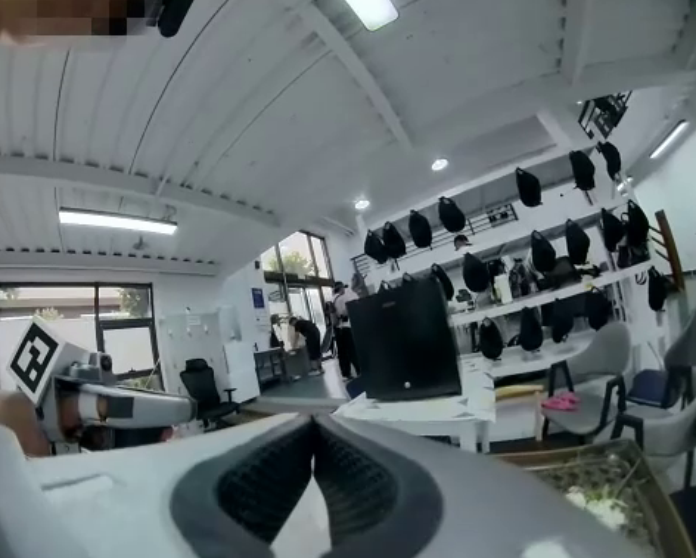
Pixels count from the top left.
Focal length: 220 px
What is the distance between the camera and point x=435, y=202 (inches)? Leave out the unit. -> 63.2
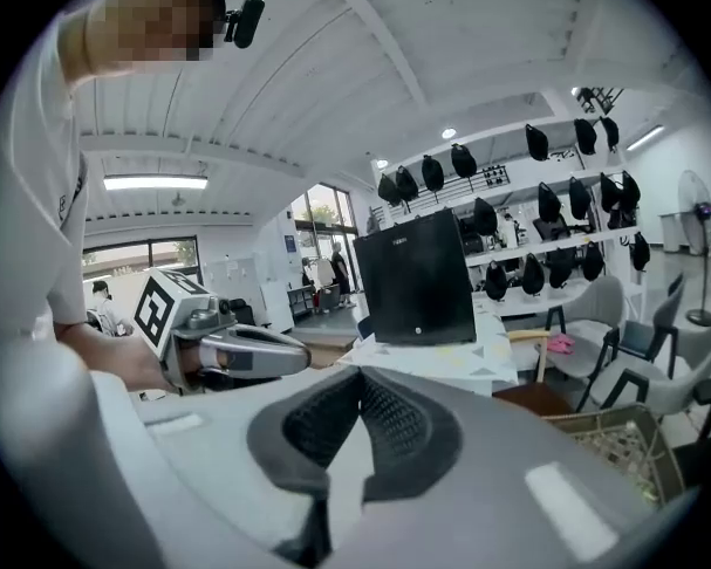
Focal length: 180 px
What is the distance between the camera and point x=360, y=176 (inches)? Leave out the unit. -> 208.8
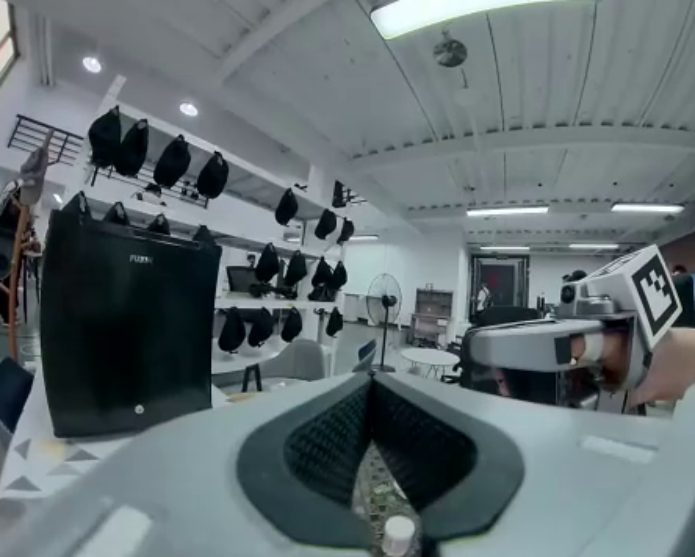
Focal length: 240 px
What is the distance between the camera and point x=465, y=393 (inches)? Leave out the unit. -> 3.2
